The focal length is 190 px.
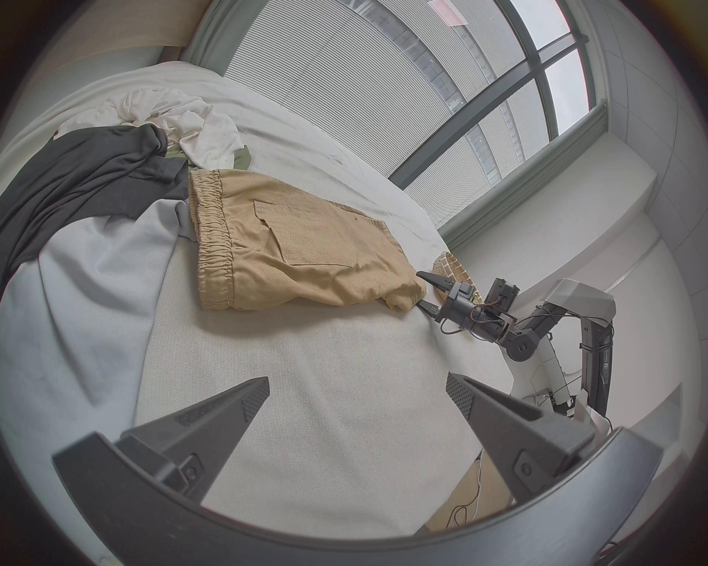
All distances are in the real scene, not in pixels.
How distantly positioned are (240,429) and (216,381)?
9.6 centimetres

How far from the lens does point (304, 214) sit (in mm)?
296

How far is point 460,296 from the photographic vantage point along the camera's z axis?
0.369 metres

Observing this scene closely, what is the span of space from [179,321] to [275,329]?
95mm

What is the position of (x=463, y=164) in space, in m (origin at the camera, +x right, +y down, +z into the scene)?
(0.889, -0.962, 1.247)

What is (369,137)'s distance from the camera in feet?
3.536

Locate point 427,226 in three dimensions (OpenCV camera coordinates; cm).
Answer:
(47.3, -36.0, 113.6)

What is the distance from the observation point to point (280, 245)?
0.634ft

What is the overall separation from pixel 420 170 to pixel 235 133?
1.347 metres

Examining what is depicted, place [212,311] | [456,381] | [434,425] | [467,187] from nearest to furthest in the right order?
1. [456,381]
2. [212,311]
3. [434,425]
4. [467,187]

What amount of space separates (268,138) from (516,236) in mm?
2183

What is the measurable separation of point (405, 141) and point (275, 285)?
1.493m

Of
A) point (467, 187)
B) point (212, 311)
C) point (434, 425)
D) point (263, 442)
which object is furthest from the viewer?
point (467, 187)

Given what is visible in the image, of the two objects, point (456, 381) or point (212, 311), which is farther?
point (212, 311)

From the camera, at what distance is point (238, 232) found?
6.74 inches

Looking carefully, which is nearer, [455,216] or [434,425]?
[434,425]

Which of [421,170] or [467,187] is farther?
[467,187]

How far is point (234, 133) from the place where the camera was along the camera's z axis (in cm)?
25.9

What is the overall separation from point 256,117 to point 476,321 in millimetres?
795

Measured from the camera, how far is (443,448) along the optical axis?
0.239m

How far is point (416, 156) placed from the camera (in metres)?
1.230

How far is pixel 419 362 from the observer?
32.5 cm

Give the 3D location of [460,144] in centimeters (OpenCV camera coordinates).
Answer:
(79.9, -103.8, 111.0)
